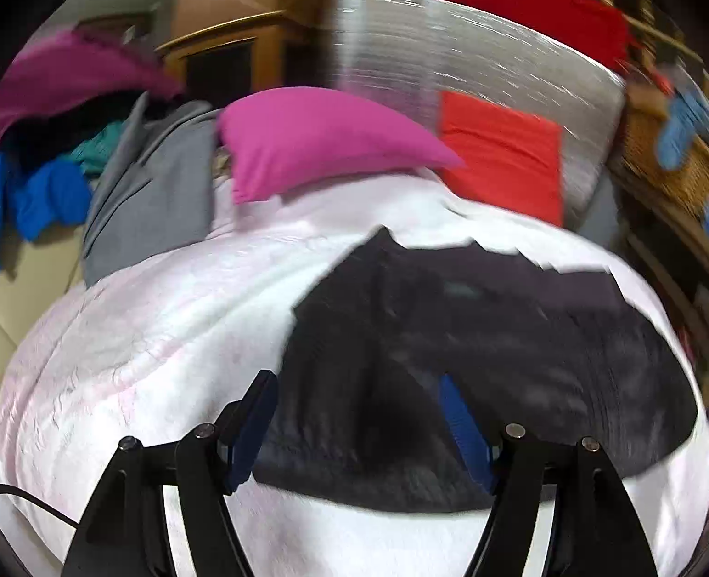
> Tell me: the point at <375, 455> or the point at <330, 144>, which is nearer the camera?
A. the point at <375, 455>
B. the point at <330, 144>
A.
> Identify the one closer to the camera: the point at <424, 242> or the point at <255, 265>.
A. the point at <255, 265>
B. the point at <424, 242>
A.
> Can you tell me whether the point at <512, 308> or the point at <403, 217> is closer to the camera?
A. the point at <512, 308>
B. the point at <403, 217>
A.
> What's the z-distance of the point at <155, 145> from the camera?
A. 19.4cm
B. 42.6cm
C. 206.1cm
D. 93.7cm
B.
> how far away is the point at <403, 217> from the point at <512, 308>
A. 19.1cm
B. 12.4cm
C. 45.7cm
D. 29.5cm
D.
